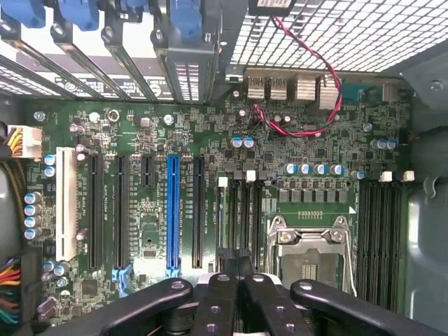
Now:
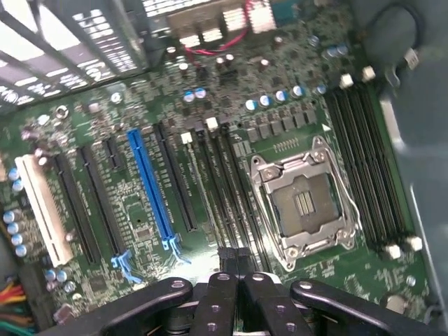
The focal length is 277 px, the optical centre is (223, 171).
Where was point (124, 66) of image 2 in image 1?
[189, 94]
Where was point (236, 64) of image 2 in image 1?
[290, 125]
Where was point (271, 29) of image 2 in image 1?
[335, 109]
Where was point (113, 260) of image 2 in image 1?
[114, 272]
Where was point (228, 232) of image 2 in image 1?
hidden
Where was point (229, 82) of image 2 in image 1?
[278, 139]
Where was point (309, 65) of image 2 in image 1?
[356, 148]
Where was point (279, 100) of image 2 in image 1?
[318, 172]
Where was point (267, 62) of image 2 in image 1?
[319, 134]
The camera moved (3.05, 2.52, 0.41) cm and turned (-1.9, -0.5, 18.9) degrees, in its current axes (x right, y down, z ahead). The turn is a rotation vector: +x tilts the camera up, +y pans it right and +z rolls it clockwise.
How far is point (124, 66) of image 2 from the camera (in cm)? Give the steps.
Same point in image 1: (189, 94)
Lens distortion: small
Without the rotation = (189, 94) rotated by (1.9, 0.5, -18.9) degrees = (166, 99)
Disparity in x = 166 - 124 = 42 px
Pixels from centre = 166 - 223 = -57 px
Depth = (focal length * move right - pixels from centre * move ahead) / disparity = (277 * 3.05 - (-57) * 0.41) / 42 = (844.85 - (-23.37)) / 42 = 868.22 / 42 = 20.7 cm
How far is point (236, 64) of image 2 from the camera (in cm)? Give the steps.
Same point in image 1: (290, 125)
Lens distortion: small
Without the rotation = (290, 125) rotated by (1.9, 0.5, -18.9) degrees = (273, 96)
Disparity in x = 273 - 236 = 37 px
Pixels from centre = 273 - 223 = 50 px
Depth = (focal length * move right - pixels from centre * move ahead) / disparity = (277 * 3.05 - 50 * 0.41) / 37 = (844.85 - 20.5) / 37 = 824.35 / 37 = 22.3 cm
